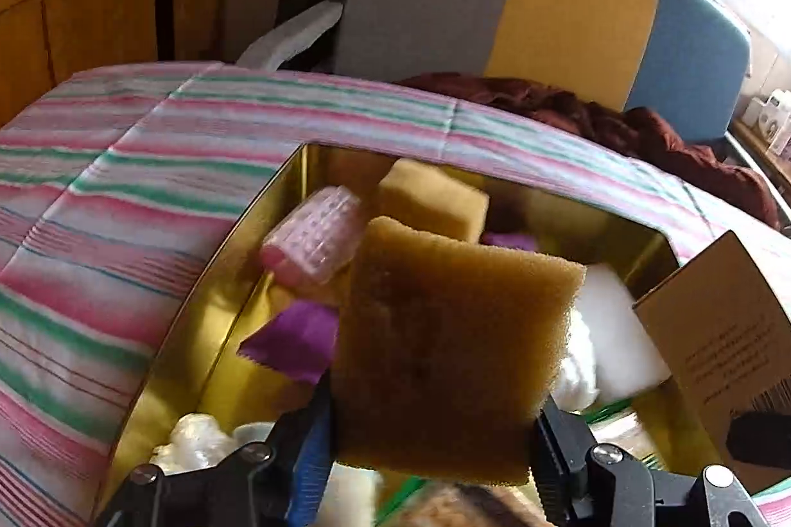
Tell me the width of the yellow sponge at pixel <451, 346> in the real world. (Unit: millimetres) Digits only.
55
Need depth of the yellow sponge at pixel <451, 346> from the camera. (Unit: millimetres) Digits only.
91
